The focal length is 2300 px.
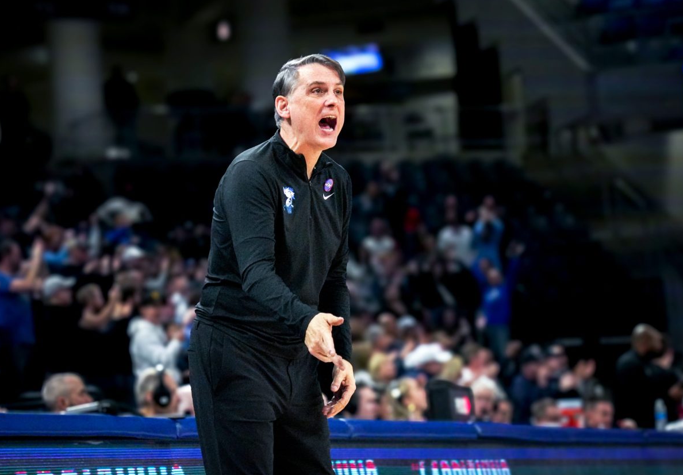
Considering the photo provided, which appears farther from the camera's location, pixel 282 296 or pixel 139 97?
pixel 139 97

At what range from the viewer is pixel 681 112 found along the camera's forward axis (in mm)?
33407

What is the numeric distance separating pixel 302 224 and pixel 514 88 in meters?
30.9

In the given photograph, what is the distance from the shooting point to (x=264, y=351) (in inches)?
250

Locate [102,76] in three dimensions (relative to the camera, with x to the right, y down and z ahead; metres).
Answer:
(-3.97, -2.67, 38.06)

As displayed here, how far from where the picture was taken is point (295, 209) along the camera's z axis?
6441 mm

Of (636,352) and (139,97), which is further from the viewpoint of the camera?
(139,97)

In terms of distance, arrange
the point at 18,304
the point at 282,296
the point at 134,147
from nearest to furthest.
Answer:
the point at 282,296 < the point at 18,304 < the point at 134,147

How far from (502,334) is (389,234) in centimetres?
344

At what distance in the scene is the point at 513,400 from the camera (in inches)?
899

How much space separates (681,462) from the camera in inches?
553

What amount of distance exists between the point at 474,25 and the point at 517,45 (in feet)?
4.16

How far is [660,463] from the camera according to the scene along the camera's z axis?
536 inches

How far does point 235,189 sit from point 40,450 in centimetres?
181

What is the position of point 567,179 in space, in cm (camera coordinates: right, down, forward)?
(339, -87, 3450)

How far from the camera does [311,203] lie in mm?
6566

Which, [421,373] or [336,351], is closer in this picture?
[336,351]

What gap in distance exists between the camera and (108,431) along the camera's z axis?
8156 millimetres

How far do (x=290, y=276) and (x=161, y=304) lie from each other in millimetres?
14103

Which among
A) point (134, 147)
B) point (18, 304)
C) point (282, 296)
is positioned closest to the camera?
point (282, 296)

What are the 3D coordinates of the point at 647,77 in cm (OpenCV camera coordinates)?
(454, -238, 3406)

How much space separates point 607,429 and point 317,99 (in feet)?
23.5

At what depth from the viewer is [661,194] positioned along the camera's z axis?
1314 inches
